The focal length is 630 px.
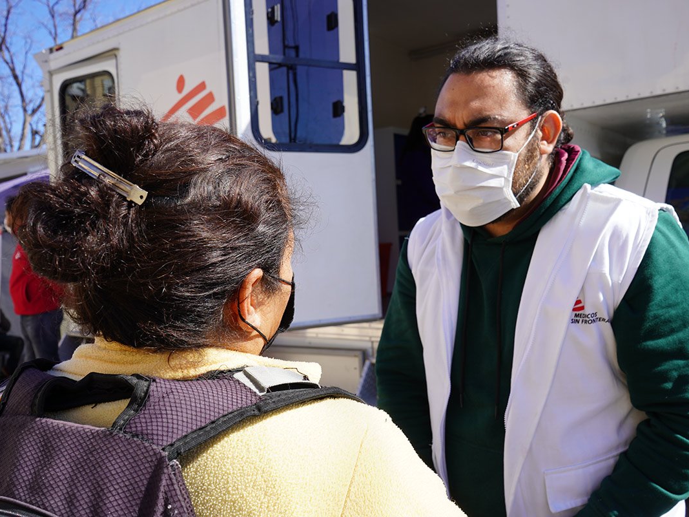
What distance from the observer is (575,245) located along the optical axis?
1.45m

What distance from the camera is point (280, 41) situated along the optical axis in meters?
4.09

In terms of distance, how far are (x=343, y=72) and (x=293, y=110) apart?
47 centimetres

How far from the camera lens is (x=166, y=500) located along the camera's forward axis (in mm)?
731

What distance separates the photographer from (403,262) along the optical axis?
74.3 inches

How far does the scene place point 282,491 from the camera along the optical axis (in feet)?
2.51

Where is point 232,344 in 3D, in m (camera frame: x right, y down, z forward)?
(-0.17, 0.13, 0.98)

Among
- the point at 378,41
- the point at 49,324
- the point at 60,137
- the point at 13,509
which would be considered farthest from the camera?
the point at 378,41

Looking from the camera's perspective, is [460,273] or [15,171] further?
[15,171]

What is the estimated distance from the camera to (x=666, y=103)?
10.1 ft

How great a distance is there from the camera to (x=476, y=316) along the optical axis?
1652 mm

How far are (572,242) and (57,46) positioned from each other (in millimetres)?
5130

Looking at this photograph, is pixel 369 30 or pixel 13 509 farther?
pixel 369 30

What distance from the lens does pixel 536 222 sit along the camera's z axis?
5.08 ft

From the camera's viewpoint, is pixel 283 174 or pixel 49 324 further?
pixel 49 324

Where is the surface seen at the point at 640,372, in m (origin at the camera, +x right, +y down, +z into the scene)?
(0.64, 0.25, 1.36)

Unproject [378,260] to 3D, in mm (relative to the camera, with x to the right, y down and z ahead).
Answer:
(226, 11, 4218)

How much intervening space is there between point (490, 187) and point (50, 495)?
1282 millimetres

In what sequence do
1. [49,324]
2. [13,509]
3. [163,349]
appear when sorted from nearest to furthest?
[13,509], [163,349], [49,324]

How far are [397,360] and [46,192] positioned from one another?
117 centimetres

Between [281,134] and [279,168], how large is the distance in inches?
124

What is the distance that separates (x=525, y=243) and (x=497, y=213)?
0.45 ft

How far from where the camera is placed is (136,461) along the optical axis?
2.43 feet
